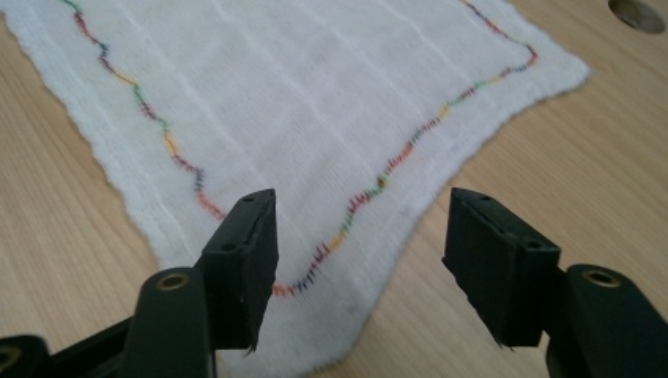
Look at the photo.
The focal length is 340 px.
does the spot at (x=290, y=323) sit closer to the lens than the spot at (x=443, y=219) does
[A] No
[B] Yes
[B] Yes
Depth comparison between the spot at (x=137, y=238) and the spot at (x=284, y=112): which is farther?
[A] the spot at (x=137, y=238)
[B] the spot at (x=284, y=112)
[B] the spot at (x=284, y=112)
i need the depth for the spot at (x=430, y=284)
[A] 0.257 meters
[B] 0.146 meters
[B] 0.146 meters
